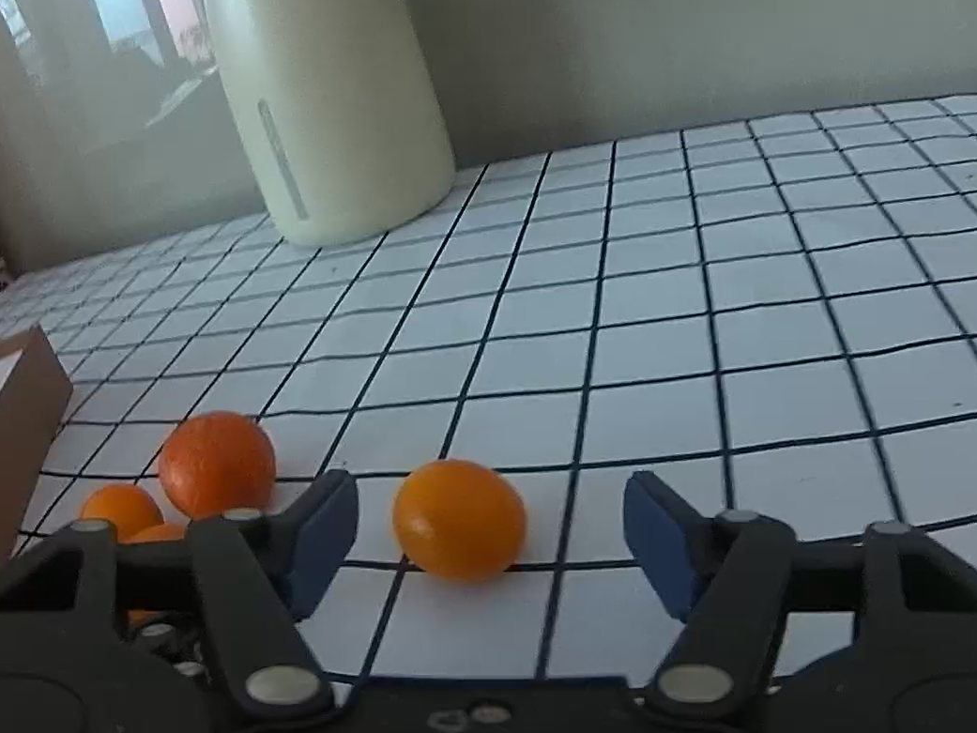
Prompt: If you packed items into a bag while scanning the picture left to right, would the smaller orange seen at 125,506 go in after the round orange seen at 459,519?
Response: no

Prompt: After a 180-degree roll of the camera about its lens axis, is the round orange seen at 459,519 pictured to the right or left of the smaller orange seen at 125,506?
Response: left

